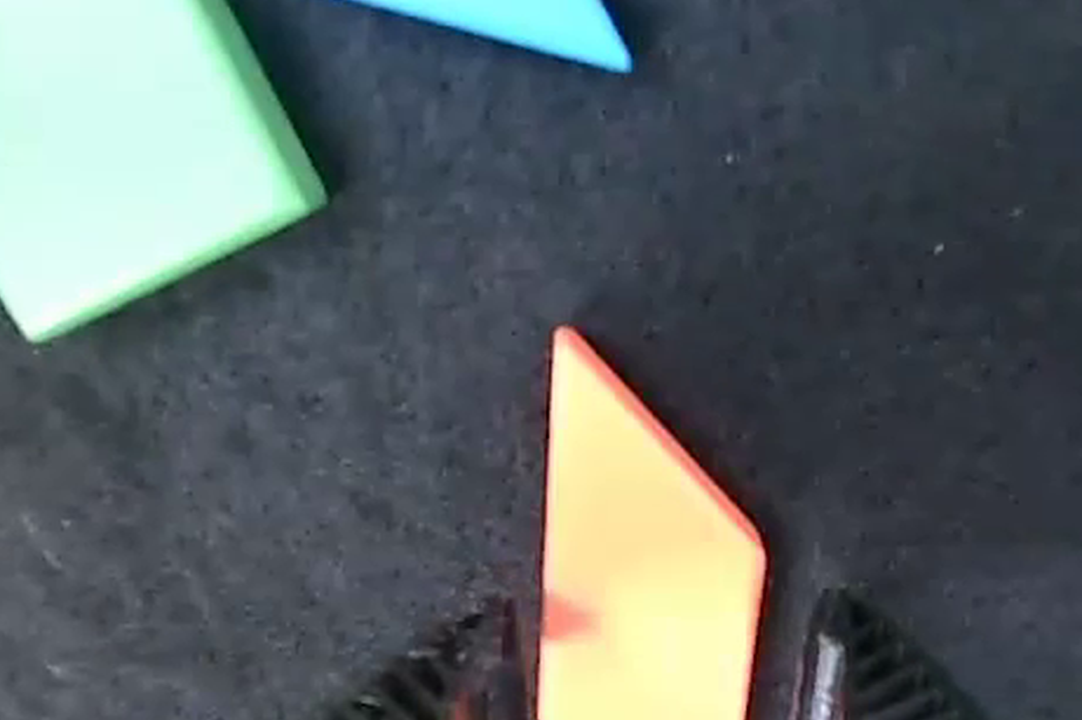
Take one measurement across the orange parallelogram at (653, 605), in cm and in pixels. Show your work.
Actual span ≈ 2.6 cm
Endpoints: (542, 600), (760, 610)
Span in the image = √((760 − 542)² + (610 − 600)²) = 218 px
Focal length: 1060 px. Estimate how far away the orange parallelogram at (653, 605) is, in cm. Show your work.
Distance from the camera = focal length × actual span / span in the image = 1060 × 2.6 / 218 = 12.6 cm
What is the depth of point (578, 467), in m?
0.123
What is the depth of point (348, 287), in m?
0.120
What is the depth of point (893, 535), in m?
0.128
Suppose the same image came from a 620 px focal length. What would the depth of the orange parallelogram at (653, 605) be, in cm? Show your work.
Distance from the camera = focal length × actual span / span in the image = 620 × 2.6 / 218 = 7.4 cm
